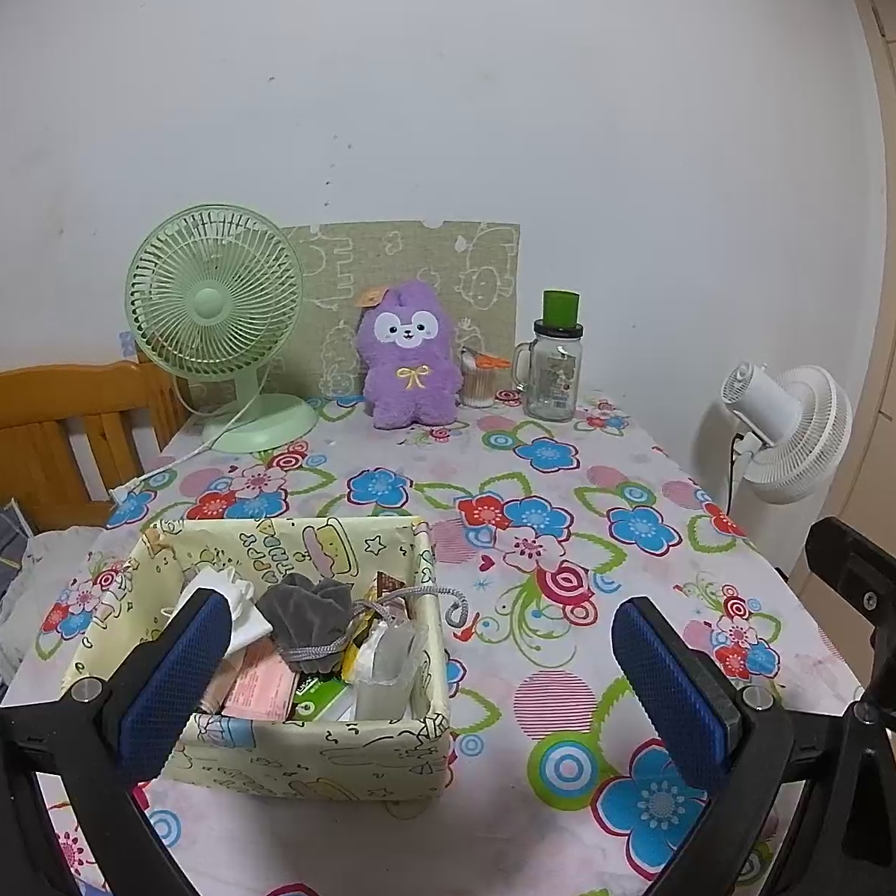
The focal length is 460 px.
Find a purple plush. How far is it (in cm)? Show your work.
Position in the image: (403, 338)
Endpoints: (363, 362), (452, 348)
Size in pixels = sqrt((452 - 363)^2 + (362 - 348)^2) = 90 px
Actual size: about 12.7 cm
Depth = focal length * actual size / size in pixels = 460 * 12.7 / 90 = 64.9 cm
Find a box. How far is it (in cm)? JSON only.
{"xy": [303, 761], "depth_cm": 17.5}
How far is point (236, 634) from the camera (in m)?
0.223
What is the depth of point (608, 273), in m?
0.691
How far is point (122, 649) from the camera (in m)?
0.214
